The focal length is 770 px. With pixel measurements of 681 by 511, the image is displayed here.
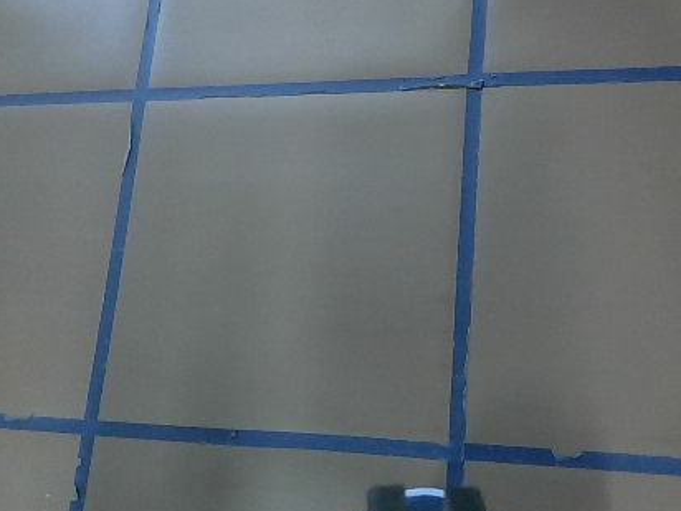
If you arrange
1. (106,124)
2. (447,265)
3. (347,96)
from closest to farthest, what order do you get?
(447,265) < (347,96) < (106,124)

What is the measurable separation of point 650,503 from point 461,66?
0.289 m

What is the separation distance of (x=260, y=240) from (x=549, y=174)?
0.190m

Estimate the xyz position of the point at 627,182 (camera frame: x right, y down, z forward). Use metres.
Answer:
(0.173, -0.044, 0.458)

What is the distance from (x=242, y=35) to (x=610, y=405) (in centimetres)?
35.2

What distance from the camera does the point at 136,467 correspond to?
1.615 ft

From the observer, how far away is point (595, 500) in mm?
419

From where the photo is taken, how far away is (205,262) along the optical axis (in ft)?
1.693

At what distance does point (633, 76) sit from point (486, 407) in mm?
224

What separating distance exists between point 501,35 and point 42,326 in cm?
36.8

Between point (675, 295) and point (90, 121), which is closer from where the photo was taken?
point (675, 295)

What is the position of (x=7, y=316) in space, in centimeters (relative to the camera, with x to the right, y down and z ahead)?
(-23.2, 4.3, 54.5)

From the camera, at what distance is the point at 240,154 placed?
1.739 feet

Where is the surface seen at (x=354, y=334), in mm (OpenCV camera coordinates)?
(9, 49, 477)

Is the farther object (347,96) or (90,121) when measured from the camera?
(90,121)

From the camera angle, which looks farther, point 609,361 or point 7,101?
point 7,101

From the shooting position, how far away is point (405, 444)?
45.3 cm

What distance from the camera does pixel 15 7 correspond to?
61.4 centimetres

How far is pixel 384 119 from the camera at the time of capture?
50.9 centimetres

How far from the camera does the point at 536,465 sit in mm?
431

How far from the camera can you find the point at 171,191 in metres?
0.537

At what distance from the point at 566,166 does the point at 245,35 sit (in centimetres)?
24.5

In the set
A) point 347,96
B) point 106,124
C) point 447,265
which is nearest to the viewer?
point 447,265
